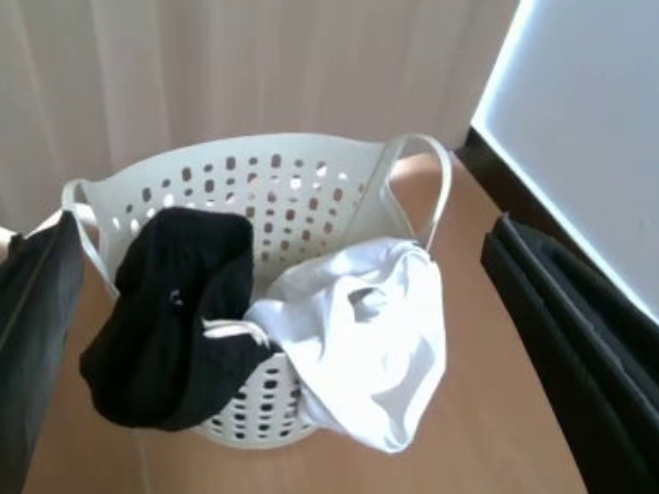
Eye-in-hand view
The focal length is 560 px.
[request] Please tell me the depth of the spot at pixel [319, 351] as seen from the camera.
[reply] approximately 0.563 metres
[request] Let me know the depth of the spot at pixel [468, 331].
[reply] approximately 1.052 metres
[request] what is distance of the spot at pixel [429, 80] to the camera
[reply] approximately 1.200 metres
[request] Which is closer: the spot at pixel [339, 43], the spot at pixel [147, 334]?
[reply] the spot at pixel [147, 334]
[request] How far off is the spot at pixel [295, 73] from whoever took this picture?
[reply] approximately 1.053 metres
